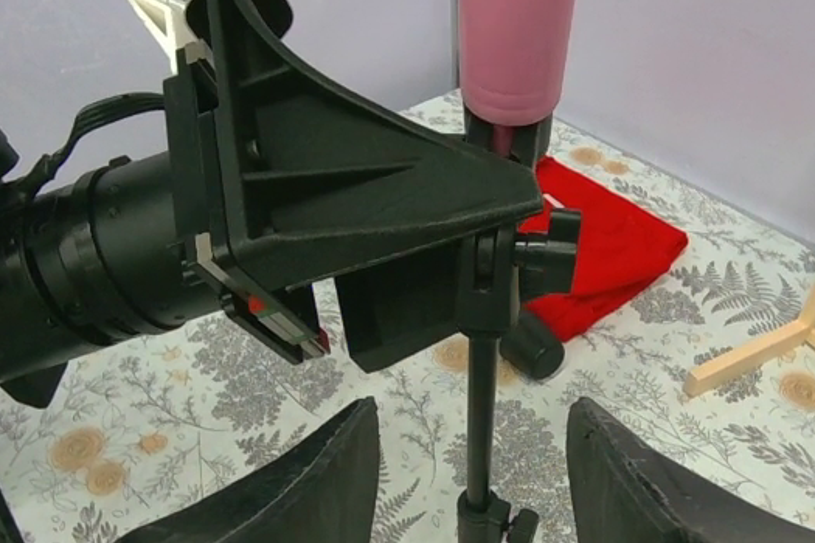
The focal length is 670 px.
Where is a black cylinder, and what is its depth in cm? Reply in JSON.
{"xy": [87, 284], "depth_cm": 20.6}
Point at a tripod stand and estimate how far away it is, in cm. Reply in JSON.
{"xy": [508, 261], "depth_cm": 18.9}
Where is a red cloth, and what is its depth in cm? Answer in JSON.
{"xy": [631, 245], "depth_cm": 64.4}
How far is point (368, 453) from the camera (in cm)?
13.4
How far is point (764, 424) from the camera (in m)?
0.527
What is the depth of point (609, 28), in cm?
76.7
